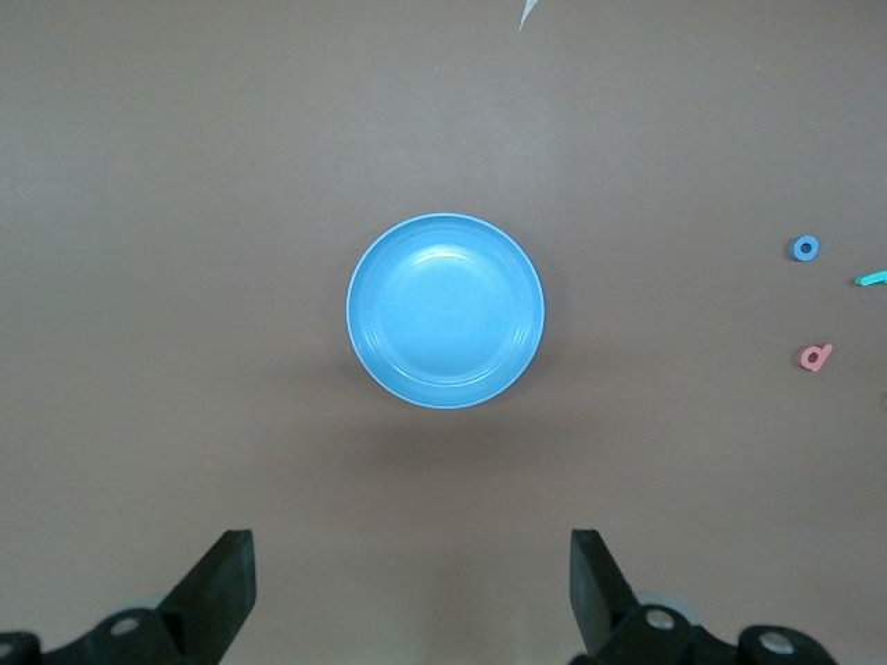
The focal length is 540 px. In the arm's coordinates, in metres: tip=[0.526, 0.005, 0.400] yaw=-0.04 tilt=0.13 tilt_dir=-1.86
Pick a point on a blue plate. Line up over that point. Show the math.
Blue plate: at (445, 311)
Where the gripper would land: (450, 316)
Offset right in the image ≈ -0.004 m
Offset up in the image ≈ 0.006 m
Image right, in the arm's axes = (cos(yaw), sin(yaw)) = (cos(-0.04), sin(-0.04)) = (0.999, -0.040)
Image up, in the arm's axes = (-sin(yaw), cos(yaw)) = (0.040, 0.999)
Move = offset right × image right + offset up × image up = -0.004 × (0.999, -0.040) + 0.006 × (0.040, 0.999) = (-0.004, 0.006) m
New position = tip + move = (0.526, 0.005) + (-0.004, 0.006) = (0.522, 0.011) m
Length of the move = √((-0.004)² + 0.006²) = 0.007 m
Already lined up (within 0.02 m)? 0.007 < 0.02, so yes
